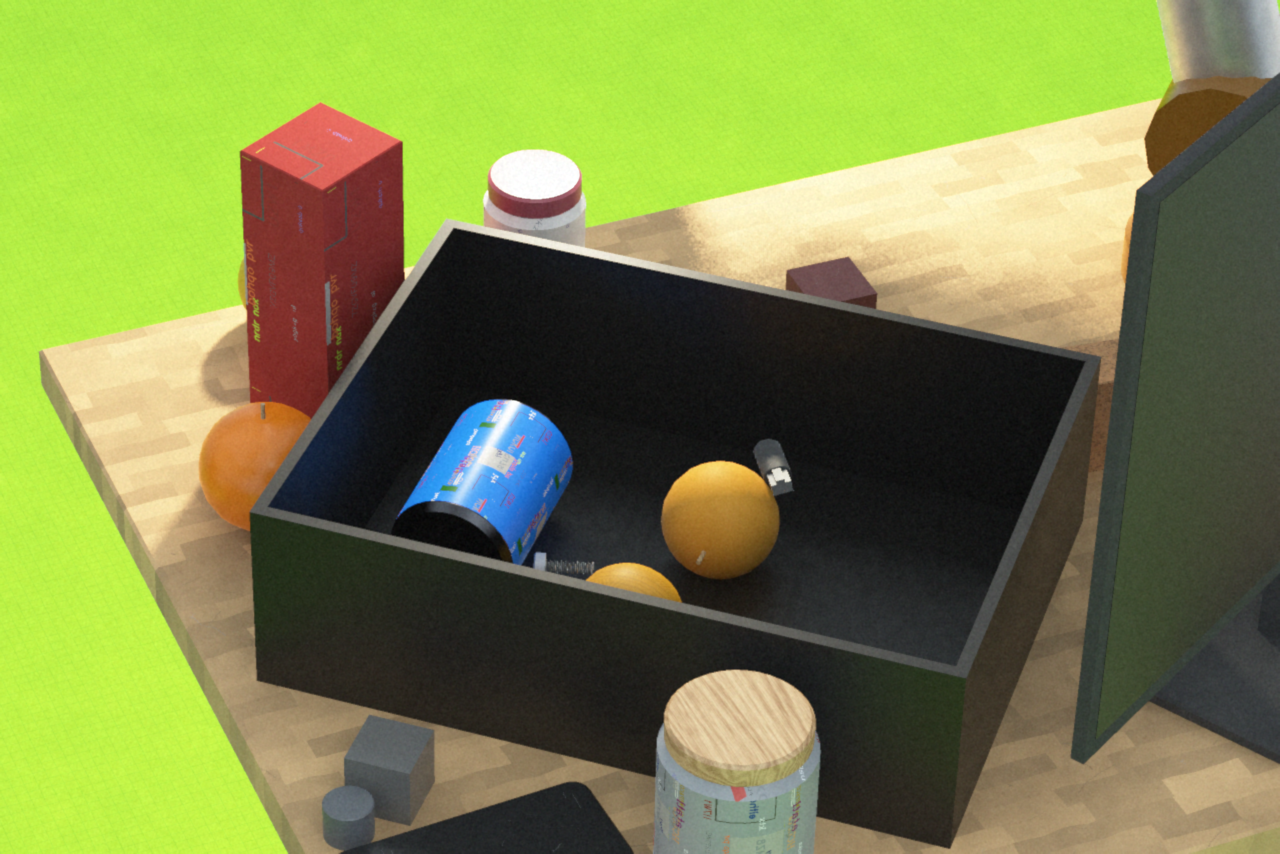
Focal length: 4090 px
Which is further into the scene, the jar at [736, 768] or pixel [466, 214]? pixel [466, 214]
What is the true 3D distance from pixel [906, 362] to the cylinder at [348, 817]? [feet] 1.5 ft
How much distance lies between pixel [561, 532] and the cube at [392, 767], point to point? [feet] 0.9 ft
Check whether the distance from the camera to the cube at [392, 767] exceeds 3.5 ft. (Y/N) Y
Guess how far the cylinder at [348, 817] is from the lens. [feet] 7.1 ft
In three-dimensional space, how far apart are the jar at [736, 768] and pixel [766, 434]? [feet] 1.4 ft
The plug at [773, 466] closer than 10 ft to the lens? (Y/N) Y
